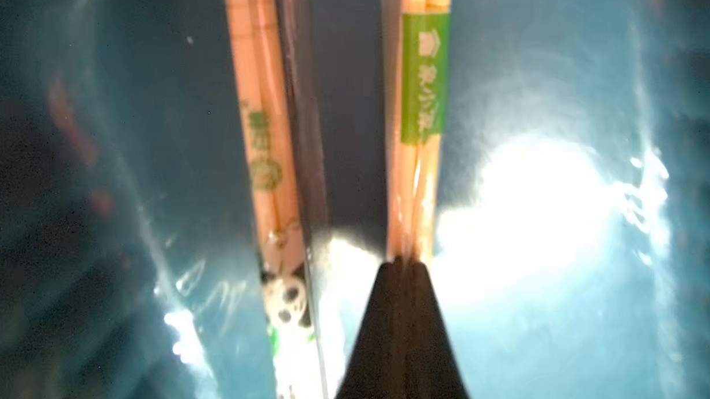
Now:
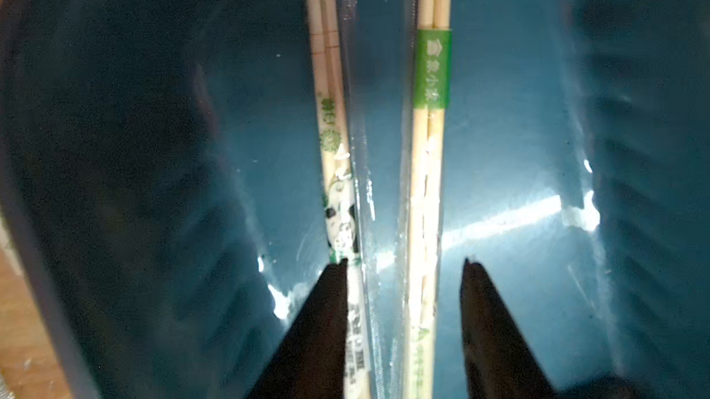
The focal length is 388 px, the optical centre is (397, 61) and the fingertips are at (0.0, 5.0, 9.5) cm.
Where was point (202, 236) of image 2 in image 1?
[81, 308]
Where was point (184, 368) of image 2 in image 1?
out of view
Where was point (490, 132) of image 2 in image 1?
[519, 160]
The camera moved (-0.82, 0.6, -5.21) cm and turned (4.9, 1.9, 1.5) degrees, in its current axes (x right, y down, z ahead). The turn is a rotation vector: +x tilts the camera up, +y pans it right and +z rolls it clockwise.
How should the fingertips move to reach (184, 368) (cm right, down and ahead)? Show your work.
In image 1: out of view, so can't triangulate
Depth: about 10.7 cm
Right of the camera: about -5.9 cm
Down from the camera: about 8.0 cm
From the fingertips = (right, down, depth) - fingertips = (-5.9, 8.0, 10.7) - (0.0, 5.0, 9.5) = (-5.9, 3.0, 1.2) cm
Is that point where the fingertips would close? no
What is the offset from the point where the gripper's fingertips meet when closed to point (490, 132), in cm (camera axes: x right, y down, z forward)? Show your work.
In image 1: (519, 160)
Lens distortion: small
Without the rotation = (519, 160) rotated by (-4.9, -1.9, -1.5) degrees = (511, 192)
Parallax in y = 192 - 132 = 60 px
Pixels from centre = 192 - 61 = 131 px
Depth = (focal length * move down - pixels from centre * move ahead) / parallax = (388 * 0.6 - 131 * (-5.21)) / 60 = (232.8 - (-682.51)) / 60 = 915.31 / 60 = 15.3 cm
Right of the camera: about 3.7 cm
Down from the camera: about 2.6 cm
From the fingertips = (right, down, depth) - fingertips = (3.7, 2.6, 15.3) - (0.0, 5.0, 9.5) = (3.7, -2.4, 5.8) cm
Is that point where the fingertips would close? no
